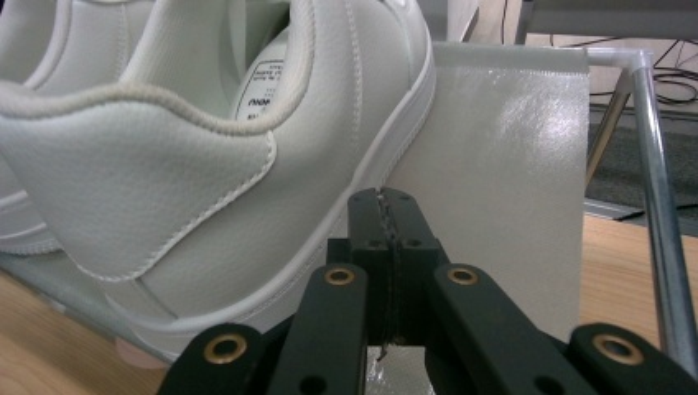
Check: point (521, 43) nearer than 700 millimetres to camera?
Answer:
no
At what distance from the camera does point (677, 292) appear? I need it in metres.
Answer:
approx. 0.127 metres
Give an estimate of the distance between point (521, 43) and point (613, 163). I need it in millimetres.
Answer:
approx. 586 millimetres
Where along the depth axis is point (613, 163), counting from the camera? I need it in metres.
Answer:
approx. 1.325 metres
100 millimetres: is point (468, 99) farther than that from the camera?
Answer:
yes
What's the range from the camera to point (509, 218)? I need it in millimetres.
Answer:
approx. 168 millimetres
